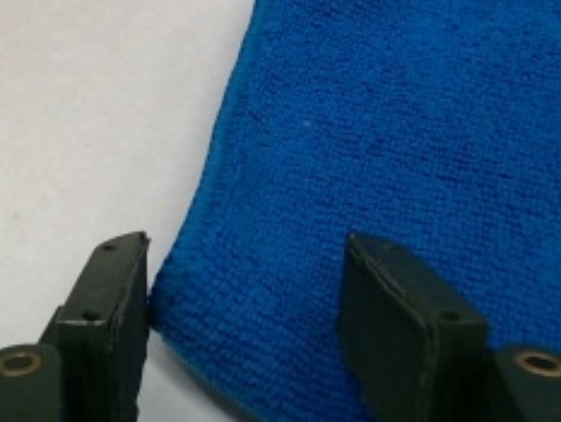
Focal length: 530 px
1. Point (208,343) is how far from the camera?
A: 474 millimetres
B: 94 millimetres
C: 277 millimetres
D: 162 millimetres
B: 94 millimetres
2. The cloth at (470,131) is it farther from camera than point (355,280)?
A: No
B: Yes
B: Yes
3. Could you figure out which of point (184,92) and point (463,324) is farther away?
A: point (463,324)
B: point (184,92)
B: point (184,92)
4. i need the depth for point (280,78)
A: 137 millimetres
B: 248 millimetres
C: 41 millimetres
D: 75 millimetres
A: 137 millimetres
5. Camera-to-point (302,136) range?
A: 71 millimetres
B: 229 millimetres
C: 40 millimetres
D: 128 millimetres
D: 128 millimetres
6. In this picture, how far from the camera is point (429,184)?
A: 180 millimetres
B: 122 millimetres
C: 83 millimetres
D: 56 millimetres
B: 122 millimetres
7. Distance of the cloth at (470,131) relative to point (280,78)?
A: 16 millimetres
B: 47 millimetres
C: 33 millimetres
D: 23 millimetres
B: 47 millimetres
